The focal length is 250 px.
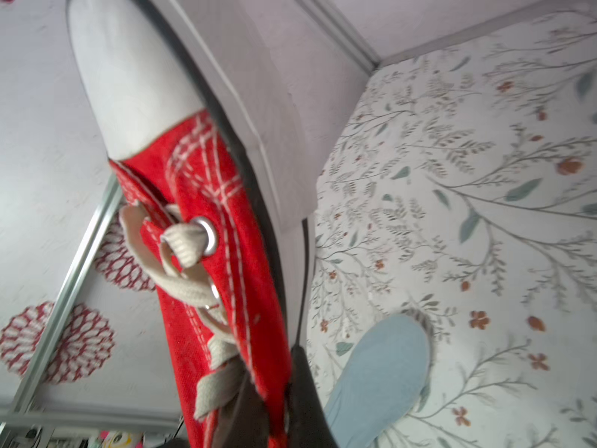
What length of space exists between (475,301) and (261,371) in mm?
263

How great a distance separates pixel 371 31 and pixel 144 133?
24.47 inches

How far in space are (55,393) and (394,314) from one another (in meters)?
0.777

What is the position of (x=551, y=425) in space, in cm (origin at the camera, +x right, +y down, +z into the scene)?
(17.9, 13.4, 19.8)

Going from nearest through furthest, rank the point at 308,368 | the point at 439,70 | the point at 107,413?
the point at 308,368, the point at 439,70, the point at 107,413

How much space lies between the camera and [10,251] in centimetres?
43.8

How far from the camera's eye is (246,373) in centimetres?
7.7

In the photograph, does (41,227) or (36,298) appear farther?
(36,298)

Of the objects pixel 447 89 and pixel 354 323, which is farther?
pixel 447 89

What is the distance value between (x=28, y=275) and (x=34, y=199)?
15.0 cm

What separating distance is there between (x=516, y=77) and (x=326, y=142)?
37.0 cm

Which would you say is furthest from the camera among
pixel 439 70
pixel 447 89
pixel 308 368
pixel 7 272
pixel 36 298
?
pixel 36 298

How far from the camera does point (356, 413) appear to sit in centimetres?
30.8

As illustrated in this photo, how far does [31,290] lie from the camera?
47.1 centimetres

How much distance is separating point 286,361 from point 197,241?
4.3 cm

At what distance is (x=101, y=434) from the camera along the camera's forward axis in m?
0.680

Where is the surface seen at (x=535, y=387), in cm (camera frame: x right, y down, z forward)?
(18.0, 11.7, 21.0)

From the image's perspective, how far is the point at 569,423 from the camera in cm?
19.2

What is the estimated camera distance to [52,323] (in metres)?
0.480

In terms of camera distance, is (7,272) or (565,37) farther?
(7,272)

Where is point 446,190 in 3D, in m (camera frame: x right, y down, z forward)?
(0.183, -0.039, 0.329)

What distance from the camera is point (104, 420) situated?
1.970 ft

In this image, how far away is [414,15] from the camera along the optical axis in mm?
453
